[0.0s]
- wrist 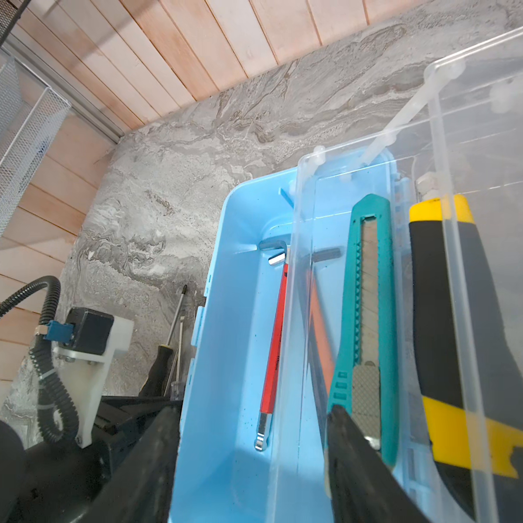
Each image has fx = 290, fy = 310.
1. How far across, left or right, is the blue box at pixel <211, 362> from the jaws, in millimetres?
That's 28 mm to the left.
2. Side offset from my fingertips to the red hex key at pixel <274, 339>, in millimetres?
28 mm to the right.
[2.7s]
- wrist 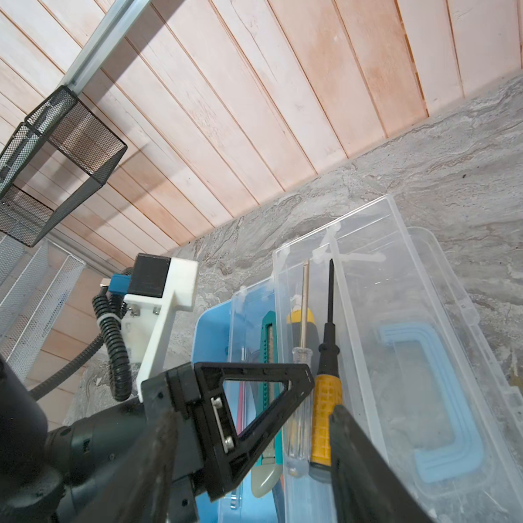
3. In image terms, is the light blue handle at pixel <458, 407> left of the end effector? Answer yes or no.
No.
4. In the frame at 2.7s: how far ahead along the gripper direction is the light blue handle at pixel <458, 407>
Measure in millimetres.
110 mm from the fingertips.
